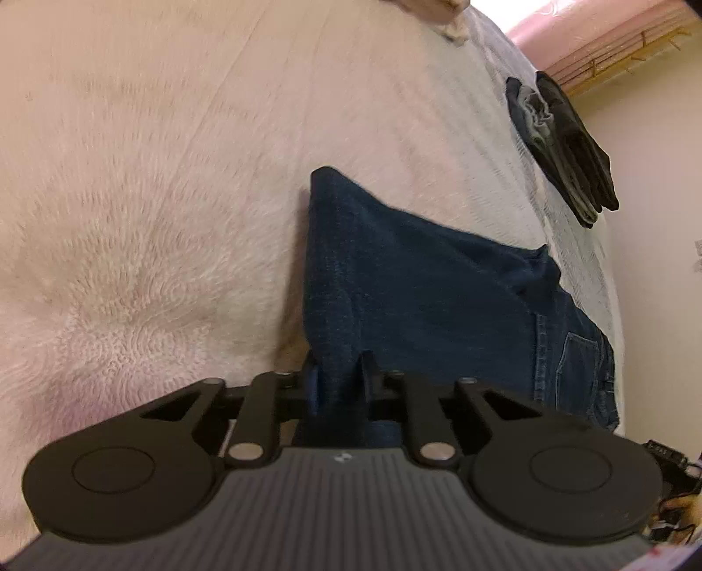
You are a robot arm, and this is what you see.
Q1. Would you say pixel (437, 288) is behind pixel (369, 502), depth-wise, from the camera's view?
A1. Yes.

Q2. Would you say pixel (234, 325) is behind pixel (394, 27), depth-wise, from the camera's view?
A2. No.

Q3. Would you say pixel (614, 163) is behind pixel (274, 174), depth-wise, from the camera's view?
A3. Yes.

Q4. Report the depth value at pixel (221, 228).
A4. Looks like 183 mm.

